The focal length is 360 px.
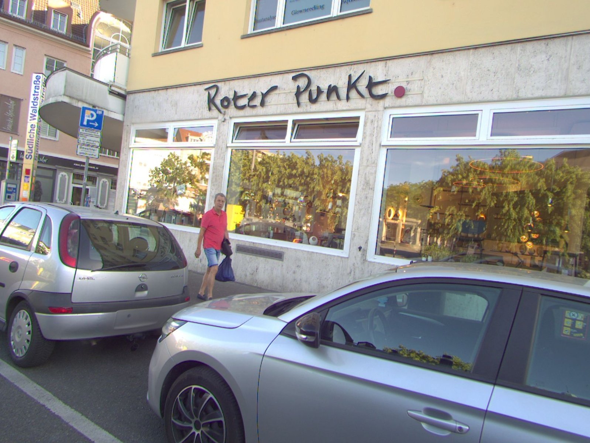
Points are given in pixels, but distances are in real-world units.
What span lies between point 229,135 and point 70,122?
6.47m

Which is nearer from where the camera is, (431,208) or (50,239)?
(50,239)

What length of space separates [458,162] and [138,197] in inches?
346

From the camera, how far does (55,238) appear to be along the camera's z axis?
10.8ft

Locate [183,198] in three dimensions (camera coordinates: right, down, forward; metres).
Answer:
(-2.95, -0.60, 9.74)

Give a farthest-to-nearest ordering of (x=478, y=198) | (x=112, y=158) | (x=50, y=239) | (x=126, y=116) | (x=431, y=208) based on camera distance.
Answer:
1. (x=112, y=158)
2. (x=478, y=198)
3. (x=431, y=208)
4. (x=126, y=116)
5. (x=50, y=239)

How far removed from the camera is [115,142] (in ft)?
46.7

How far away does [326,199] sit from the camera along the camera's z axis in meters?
12.5

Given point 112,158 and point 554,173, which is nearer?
point 554,173

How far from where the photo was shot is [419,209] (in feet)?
36.9

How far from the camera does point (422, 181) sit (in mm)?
11287

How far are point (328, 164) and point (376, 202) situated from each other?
18.5 ft

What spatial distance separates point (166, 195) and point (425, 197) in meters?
7.63

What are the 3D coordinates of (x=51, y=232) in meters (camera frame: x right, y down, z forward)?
(-2.20, 0.10, 3.35)

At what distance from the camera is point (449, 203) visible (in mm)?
18512

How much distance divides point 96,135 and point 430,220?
925 cm

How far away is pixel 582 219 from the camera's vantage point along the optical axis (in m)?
7.51

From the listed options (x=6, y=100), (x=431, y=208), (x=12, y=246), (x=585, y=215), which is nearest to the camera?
(x=12, y=246)

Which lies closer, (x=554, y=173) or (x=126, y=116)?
(x=126, y=116)

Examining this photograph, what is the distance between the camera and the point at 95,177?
2592cm

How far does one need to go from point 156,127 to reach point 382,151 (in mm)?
6246

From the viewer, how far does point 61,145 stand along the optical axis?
2434 cm

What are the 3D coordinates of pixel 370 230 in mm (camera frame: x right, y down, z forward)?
(1331, 149, 6363)
